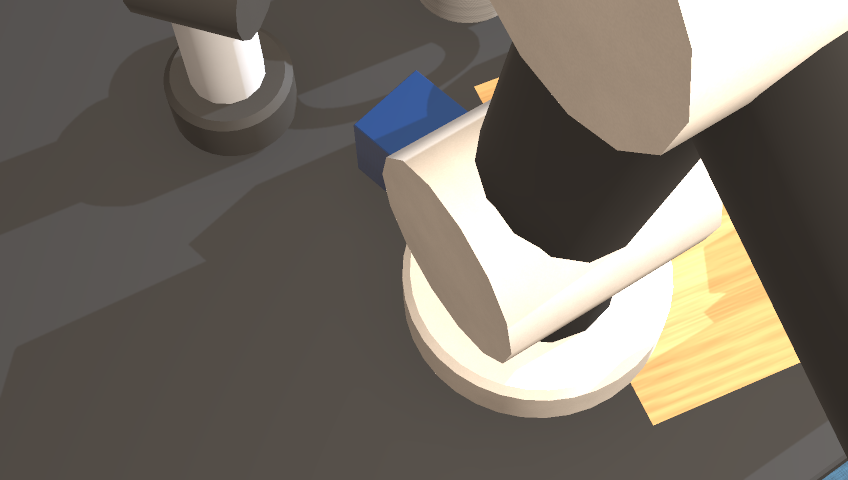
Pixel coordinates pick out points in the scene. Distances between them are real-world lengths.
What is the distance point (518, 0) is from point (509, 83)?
10.1cm

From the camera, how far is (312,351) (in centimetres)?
67.8

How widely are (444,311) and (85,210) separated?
21.6cm

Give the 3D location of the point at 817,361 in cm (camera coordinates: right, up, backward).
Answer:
(11.9, -3.7, -38.9)

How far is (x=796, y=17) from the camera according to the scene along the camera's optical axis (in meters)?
0.298

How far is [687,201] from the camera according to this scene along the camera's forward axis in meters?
0.558

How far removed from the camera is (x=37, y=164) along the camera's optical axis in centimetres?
72.9

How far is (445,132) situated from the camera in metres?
0.566

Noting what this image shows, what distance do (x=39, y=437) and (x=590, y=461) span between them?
28.2 cm

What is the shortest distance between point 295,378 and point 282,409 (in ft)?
0.059

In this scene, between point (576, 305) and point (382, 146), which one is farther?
point (382, 146)

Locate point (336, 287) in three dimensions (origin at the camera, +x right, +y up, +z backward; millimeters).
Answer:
(-47, -26, -694)

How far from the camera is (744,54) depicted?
296 mm

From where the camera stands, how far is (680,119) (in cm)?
30.6

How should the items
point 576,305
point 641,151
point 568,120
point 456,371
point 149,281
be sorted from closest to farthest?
point 641,151, point 568,120, point 576,305, point 456,371, point 149,281

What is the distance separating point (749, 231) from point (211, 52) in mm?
366

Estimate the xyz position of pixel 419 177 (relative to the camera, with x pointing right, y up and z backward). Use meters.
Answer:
(-0.002, 0.026, -0.542)

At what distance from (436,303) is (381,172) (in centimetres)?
9.1

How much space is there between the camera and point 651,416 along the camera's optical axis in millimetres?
660

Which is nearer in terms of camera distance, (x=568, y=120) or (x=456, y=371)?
(x=568, y=120)

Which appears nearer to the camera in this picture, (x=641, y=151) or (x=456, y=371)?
(x=641, y=151)

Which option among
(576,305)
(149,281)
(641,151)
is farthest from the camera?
(149,281)

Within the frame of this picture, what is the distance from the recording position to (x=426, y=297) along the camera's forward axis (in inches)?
25.67
